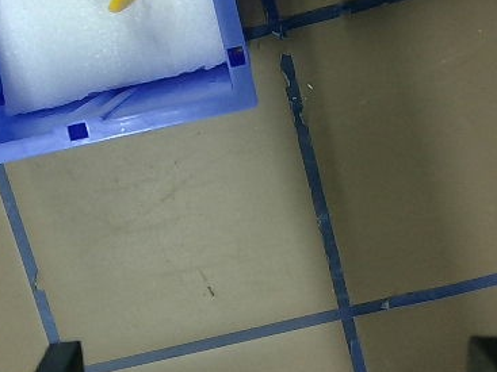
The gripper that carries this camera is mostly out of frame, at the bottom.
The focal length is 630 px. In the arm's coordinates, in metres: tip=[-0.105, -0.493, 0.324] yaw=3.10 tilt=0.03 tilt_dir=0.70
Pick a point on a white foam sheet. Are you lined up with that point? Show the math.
White foam sheet: pixel (60, 45)
Going straight down, the gripper lands at: (251, 145)
Offset right in the image ≈ -0.136 m
Offset up in the image ≈ 0.080 m
Image right, in the arm's axes = (cos(yaw), sin(yaw)) = (cos(3.10), sin(3.10)) = (-0.999, 0.042)
Image up, in the arm's axes = (-sin(yaw), cos(yaw)) = (-0.042, -0.999)
Move = offset right × image right + offset up × image up = -0.136 × (-0.999, 0.042) + 0.080 × (-0.042, -0.999) = (0.133, -0.086) m
New position = tip + move = (-0.105, -0.493) + (0.133, -0.086) = (0.028, -0.579) m
Distance to move = √(0.133² + (-0.086)²) = 0.158 m
Lined up (within 0.02 m)? 0.158 ≥ 0.02, so no
